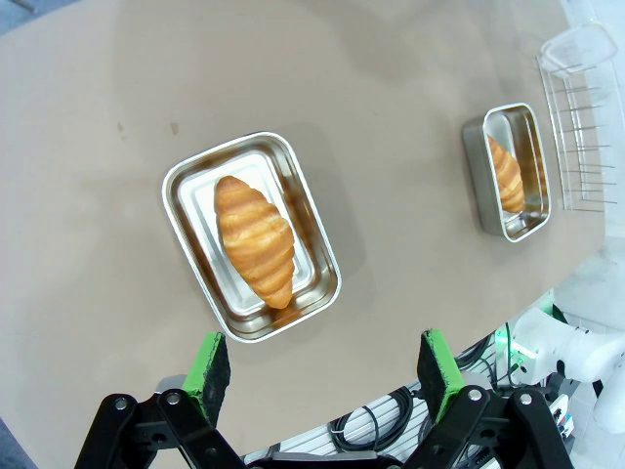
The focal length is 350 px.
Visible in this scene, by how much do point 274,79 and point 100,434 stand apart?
36.3 cm

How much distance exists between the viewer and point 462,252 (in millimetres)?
473

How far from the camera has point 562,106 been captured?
1.739 ft

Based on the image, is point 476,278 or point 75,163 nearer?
point 75,163

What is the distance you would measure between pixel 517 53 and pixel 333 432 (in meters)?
0.762

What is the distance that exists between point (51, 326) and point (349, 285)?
1.161 ft

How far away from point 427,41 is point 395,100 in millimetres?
111

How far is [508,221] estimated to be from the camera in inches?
18.95

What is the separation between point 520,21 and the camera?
1.551 ft

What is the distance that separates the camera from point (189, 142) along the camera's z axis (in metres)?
0.337

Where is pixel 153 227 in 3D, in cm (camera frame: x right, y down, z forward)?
(-16.2, -1.2, 33.7)

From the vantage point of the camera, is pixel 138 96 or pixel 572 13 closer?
pixel 138 96

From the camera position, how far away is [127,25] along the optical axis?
0.962 ft

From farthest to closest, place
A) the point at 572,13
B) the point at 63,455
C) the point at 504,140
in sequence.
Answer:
the point at 572,13, the point at 504,140, the point at 63,455

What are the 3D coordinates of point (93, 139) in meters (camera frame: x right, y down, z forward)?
(-0.224, -0.102, 0.302)

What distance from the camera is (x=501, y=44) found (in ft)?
1.504

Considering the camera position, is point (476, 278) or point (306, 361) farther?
point (476, 278)

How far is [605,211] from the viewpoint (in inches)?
24.76

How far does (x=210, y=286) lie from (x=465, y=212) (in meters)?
0.350

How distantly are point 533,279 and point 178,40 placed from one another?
65.0cm

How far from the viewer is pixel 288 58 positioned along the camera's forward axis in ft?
1.172

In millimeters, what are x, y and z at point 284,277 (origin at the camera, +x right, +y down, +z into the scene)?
(-28, 38, 355)

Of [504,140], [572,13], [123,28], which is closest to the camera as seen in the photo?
[123,28]
